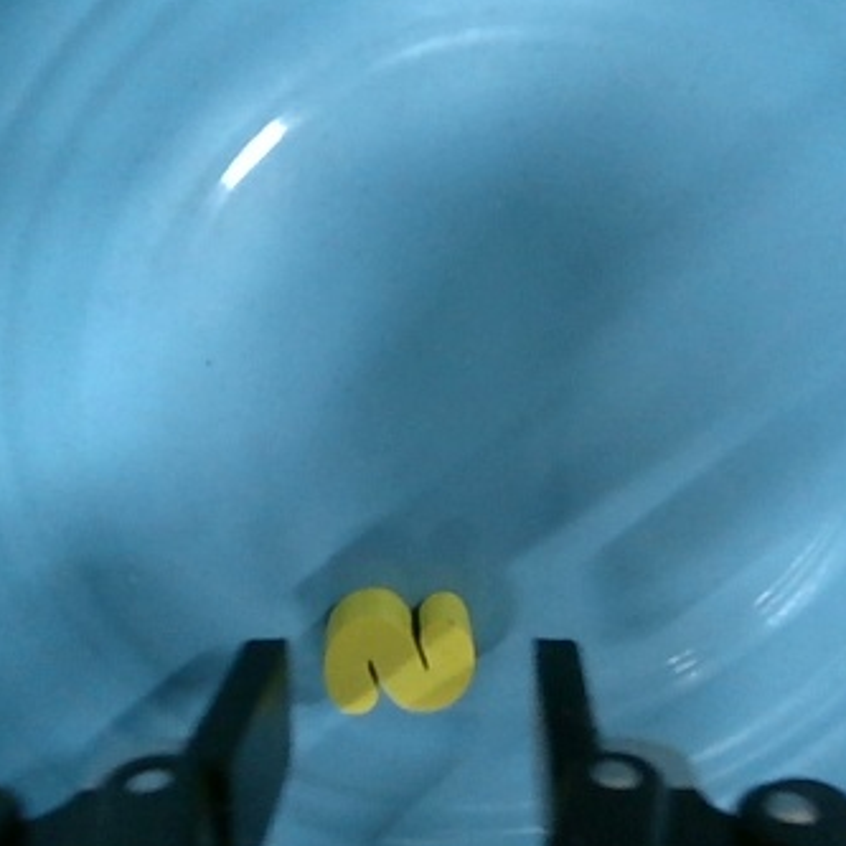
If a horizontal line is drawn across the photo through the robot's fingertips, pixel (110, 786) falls below it.
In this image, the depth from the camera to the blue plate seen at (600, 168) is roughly 14 cm.
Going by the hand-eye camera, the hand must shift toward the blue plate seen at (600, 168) up.
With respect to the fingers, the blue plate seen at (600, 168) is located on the right.
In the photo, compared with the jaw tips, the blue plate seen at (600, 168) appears higher.
